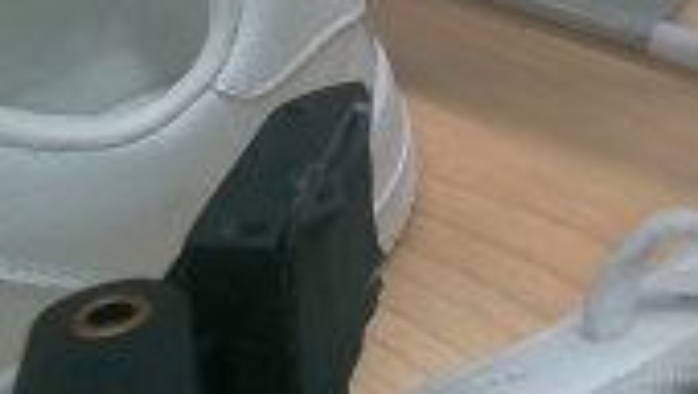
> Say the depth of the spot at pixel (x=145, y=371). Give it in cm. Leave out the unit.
6.5
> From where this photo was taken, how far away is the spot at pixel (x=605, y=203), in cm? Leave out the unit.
22.6
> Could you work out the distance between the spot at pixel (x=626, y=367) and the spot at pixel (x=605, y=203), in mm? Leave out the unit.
138
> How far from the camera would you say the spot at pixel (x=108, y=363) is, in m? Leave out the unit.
0.067
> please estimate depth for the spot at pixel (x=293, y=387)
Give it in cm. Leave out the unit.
7.6
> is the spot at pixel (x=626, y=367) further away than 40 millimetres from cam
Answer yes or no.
yes
